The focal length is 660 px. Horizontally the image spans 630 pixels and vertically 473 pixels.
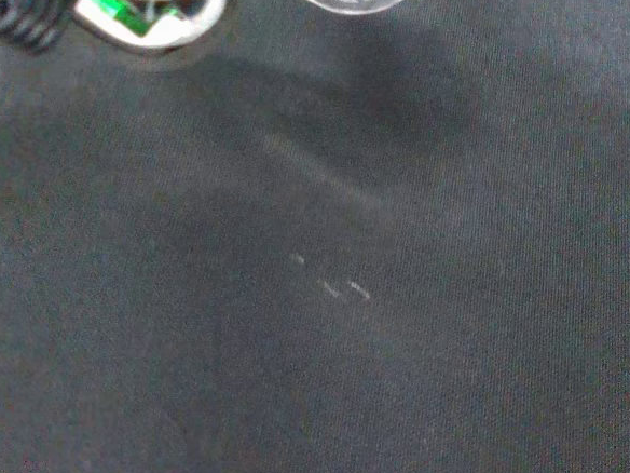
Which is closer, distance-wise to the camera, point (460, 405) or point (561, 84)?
point (460, 405)

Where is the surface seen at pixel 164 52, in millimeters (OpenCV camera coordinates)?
(-37, -45, 164)

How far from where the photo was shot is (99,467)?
0.127 m

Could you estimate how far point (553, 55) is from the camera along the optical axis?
17.8cm

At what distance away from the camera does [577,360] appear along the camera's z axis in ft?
0.482

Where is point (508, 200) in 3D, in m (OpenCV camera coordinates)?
(0.047, -0.009, 0.160)

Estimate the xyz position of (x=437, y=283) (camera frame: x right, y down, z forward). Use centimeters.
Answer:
(2.8, 1.1, 15.0)

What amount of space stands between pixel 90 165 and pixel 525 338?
0.105 meters

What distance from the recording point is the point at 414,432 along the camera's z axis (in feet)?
0.448

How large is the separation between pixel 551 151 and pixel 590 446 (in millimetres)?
71

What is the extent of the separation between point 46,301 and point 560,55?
143 millimetres

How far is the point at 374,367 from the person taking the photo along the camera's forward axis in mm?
141

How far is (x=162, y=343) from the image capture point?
0.450 feet

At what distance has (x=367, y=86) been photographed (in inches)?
6.59

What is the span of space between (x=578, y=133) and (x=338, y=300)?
3.11 inches

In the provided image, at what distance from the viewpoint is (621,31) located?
7.27 inches

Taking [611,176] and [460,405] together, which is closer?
[460,405]

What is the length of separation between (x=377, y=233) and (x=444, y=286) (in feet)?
0.064

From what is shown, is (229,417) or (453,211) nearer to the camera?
(229,417)

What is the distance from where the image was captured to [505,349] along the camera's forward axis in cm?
14.6
